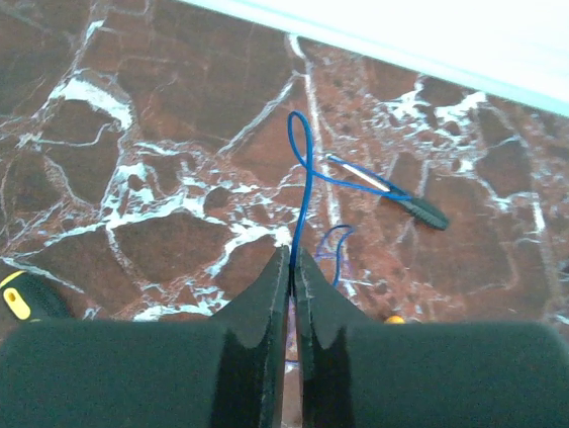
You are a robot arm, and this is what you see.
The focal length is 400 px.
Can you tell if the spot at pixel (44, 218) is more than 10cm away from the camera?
yes
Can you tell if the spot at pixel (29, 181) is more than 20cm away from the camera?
yes
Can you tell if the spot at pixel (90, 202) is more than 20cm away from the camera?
yes
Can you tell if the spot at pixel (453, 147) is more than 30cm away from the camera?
yes
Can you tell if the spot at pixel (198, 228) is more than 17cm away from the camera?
yes
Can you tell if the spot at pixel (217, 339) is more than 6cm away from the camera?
no
